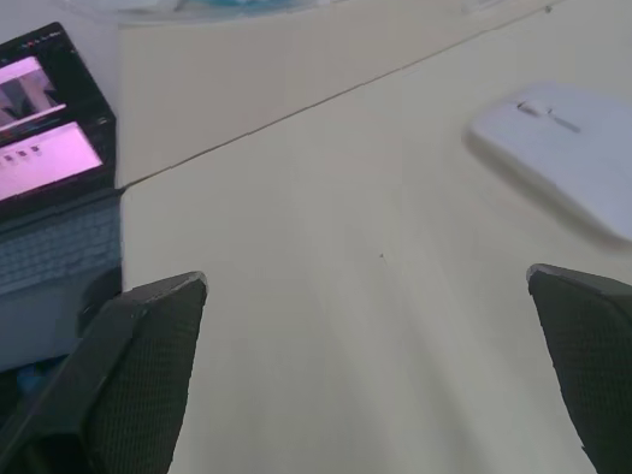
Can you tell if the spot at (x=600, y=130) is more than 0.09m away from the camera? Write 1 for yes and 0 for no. 1
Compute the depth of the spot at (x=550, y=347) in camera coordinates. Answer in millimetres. In camera coordinates, the spot at (x=550, y=347) has a depth of 90mm.
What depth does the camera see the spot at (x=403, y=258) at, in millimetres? The z-distance from the camera to the spot at (x=403, y=258) is 232mm.
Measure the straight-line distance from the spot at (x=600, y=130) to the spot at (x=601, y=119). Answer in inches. A straight line from the spot at (x=600, y=130) to the spot at (x=601, y=119) would be 0.3in long.
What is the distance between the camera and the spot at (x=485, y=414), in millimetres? Looking through the camera, the spot at (x=485, y=414) is about 178mm away.
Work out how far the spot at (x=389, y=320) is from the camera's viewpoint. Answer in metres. The spot at (x=389, y=320) has a depth from the camera of 0.214m.
